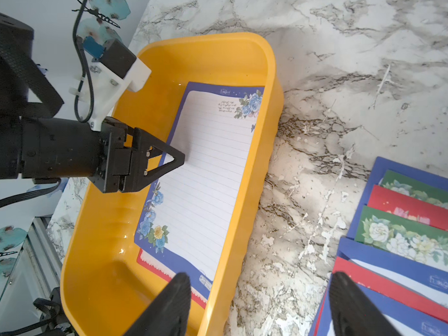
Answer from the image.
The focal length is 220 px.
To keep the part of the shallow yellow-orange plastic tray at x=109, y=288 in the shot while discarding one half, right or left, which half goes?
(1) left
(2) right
2
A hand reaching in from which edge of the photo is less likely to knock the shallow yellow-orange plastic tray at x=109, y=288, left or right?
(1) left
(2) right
2
